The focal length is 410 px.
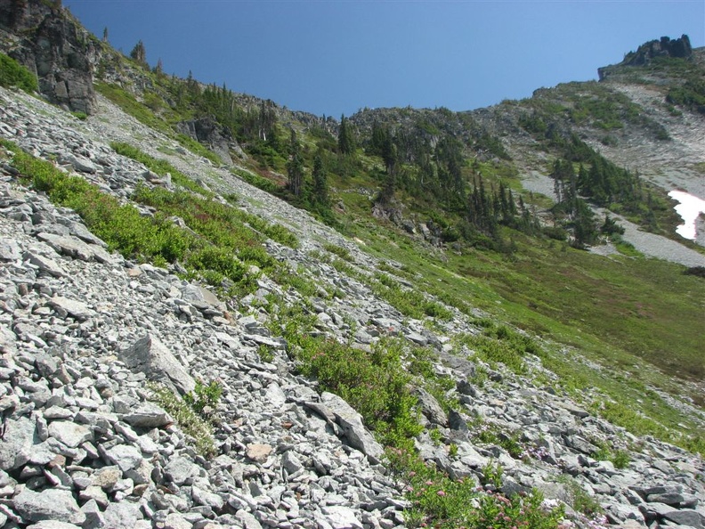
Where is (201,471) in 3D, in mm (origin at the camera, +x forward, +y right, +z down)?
(6211, -2280, 3127)

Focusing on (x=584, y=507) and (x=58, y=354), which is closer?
(x=58, y=354)

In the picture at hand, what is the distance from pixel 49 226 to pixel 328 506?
10461mm

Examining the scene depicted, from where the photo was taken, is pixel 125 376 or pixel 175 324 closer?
pixel 125 376

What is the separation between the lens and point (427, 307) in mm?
24438

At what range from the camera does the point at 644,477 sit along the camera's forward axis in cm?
1199

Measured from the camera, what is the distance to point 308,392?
9648 mm

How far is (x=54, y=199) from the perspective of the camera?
13211 mm

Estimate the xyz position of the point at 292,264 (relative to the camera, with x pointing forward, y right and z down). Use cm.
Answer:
(2009, -294, 2)

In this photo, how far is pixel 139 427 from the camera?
251 inches

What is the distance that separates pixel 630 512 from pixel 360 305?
469 inches

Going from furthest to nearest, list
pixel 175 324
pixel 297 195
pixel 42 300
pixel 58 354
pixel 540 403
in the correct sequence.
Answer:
pixel 297 195
pixel 540 403
pixel 175 324
pixel 42 300
pixel 58 354

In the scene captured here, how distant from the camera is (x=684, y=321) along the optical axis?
184ft

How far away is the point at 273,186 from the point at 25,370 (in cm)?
5536

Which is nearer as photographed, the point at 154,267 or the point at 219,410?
the point at 219,410

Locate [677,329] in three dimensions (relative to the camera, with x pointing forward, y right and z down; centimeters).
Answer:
(5144, 4071, 808)

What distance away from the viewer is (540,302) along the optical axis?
175ft

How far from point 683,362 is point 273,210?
4085 cm

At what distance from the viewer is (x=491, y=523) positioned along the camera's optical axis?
713cm

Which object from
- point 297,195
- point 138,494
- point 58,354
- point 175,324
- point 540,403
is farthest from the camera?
point 297,195

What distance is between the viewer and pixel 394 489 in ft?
24.8

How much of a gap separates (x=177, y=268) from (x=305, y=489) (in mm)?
8595

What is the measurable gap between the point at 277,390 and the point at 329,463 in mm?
2262
